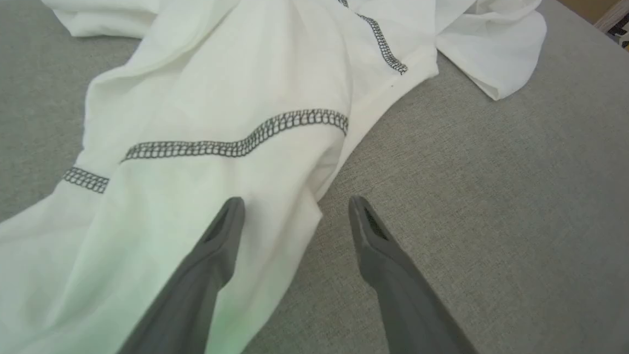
Q1. Looking at this photo, what's the depth of the spot at pixel (602,208)? Don't use digits.
A1. Eight inches

Q2. Relative to the camera, is the spot at pixel (485,158) farther off than the spot at pixel (211,121)? Reply YES or NO.
A2. YES

Q3. How far is the spot at pixel (602,284) from the spot at pixel (364,165)? Don't use digits.
A3. Seven inches

Q4. Give me the depth of the spot at pixel (364,165). Don't use digits.
A4. Seven inches

Q5. which of the spot at pixel (602,284) and the spot at pixel (588,113) does the camera see from farther away
A5. The spot at pixel (588,113)

Q6. How far away from the viewer does the spot at pixel (515,55) sit? Don't use digits.
A6. Ten inches

